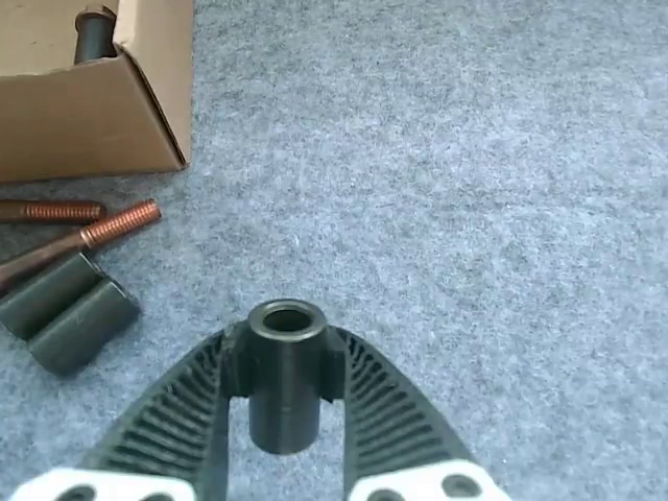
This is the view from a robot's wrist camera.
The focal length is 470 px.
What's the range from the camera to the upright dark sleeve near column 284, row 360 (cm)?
10.8 centimeters.
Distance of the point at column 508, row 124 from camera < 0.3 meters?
Yes.
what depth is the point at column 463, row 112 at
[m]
0.215 meters.
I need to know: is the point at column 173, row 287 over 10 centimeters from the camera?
Yes.
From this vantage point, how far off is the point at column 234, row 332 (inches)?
4.6 inches.
